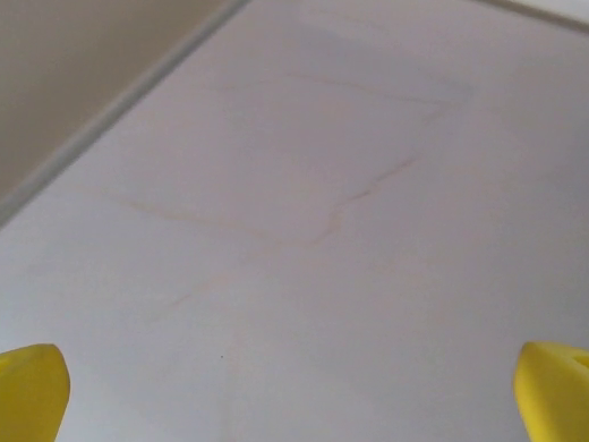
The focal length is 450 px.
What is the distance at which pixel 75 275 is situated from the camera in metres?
0.267

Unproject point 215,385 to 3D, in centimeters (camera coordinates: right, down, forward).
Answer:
(-4.2, 8.7, 23.7)

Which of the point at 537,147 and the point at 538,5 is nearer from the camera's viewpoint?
the point at 537,147

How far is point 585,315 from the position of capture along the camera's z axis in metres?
0.266

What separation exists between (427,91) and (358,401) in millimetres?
252

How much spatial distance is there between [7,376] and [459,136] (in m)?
0.329

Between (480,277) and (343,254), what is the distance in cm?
8.5

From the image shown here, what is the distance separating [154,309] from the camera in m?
0.258

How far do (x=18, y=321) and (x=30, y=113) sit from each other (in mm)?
154

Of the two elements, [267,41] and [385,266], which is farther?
[267,41]

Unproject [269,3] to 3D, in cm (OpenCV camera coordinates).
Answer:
(-2.5, -21.2, 42.4)

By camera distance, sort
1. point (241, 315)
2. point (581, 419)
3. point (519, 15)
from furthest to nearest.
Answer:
1. point (519, 15)
2. point (241, 315)
3. point (581, 419)

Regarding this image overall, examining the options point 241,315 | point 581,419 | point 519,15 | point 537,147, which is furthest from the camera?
point 519,15

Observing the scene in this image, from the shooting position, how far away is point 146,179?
12.04 inches

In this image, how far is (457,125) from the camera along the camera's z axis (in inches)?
13.63

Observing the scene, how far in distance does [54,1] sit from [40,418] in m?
0.303

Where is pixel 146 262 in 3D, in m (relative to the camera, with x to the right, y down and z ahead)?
(-0.091, 0.025, 0.273)

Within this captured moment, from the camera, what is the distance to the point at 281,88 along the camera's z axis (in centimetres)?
35.9

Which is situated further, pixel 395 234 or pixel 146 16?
pixel 146 16

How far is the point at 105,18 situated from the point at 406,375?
0.332 m

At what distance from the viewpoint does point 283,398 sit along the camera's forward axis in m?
0.236

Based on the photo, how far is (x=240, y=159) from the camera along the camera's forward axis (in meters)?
0.319

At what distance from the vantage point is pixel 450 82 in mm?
373
